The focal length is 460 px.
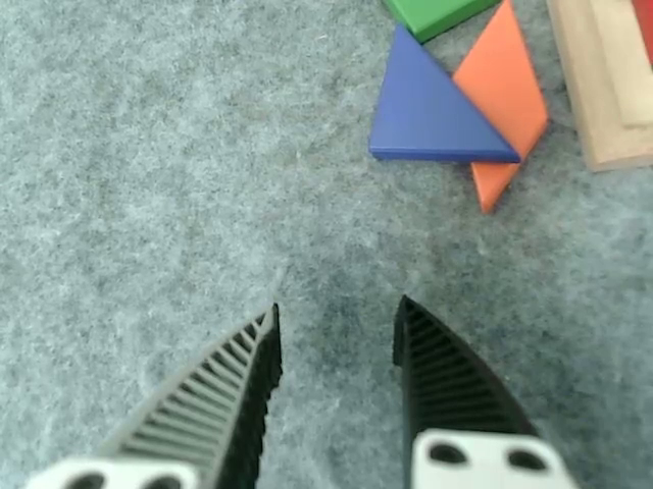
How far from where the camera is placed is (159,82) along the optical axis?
0.178m

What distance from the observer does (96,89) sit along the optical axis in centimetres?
18.3

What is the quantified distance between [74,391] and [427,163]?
0.144 meters

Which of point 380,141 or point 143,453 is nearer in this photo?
point 143,453

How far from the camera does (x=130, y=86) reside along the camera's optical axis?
0.591 feet

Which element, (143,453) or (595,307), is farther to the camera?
(595,307)

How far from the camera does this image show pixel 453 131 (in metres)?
0.148

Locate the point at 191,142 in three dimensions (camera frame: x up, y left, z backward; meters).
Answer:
(0.036, 0.045, -0.170)

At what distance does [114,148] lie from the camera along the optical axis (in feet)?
0.572

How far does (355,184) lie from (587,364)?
88 mm

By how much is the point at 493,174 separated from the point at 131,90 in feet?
0.447

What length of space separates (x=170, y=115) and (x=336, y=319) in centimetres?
9.7

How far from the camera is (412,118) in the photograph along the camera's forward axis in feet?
0.504

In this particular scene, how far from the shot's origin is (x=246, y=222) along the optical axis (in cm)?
16.1

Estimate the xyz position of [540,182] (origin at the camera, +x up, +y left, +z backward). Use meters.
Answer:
(0.018, -0.071, -0.147)

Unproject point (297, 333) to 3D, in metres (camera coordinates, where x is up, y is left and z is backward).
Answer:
(-0.031, 0.006, -0.152)

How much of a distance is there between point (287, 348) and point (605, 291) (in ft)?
0.323

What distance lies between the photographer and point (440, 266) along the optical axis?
148 millimetres

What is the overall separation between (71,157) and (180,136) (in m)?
0.044

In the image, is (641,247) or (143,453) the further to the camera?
(641,247)

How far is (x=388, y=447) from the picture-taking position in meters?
0.142
